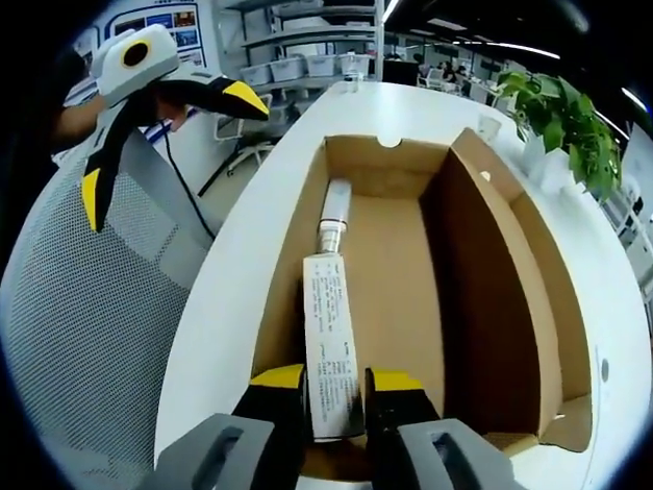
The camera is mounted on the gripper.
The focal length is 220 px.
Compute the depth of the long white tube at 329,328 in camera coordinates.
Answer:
0.115 m
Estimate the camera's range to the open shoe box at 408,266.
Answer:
0.216 m
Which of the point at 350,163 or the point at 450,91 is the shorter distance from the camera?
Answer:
the point at 350,163
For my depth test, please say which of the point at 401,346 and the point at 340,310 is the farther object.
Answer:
the point at 401,346
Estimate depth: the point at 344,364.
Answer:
0.103 m
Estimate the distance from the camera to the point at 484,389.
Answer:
0.102 m
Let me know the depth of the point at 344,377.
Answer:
0.098 m
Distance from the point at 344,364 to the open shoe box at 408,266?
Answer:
0.142 m
